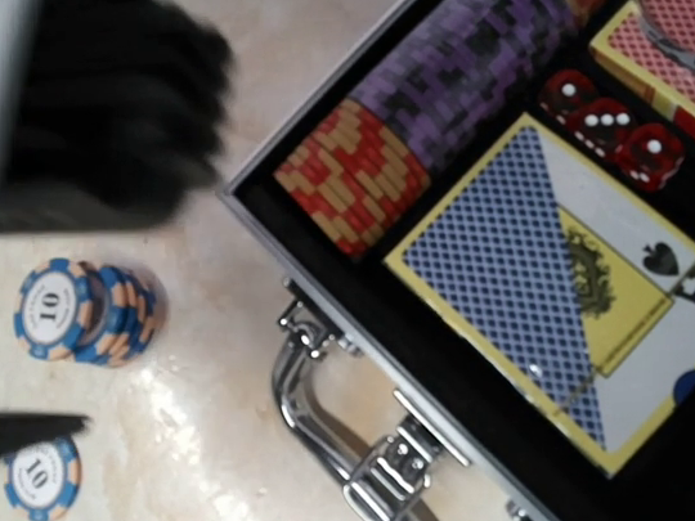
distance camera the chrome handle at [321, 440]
20.5cm.
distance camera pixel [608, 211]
18.3cm.
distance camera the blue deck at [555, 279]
18.2cm.
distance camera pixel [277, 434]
22.0cm.
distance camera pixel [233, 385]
22.9cm.
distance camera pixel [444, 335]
18.8cm.
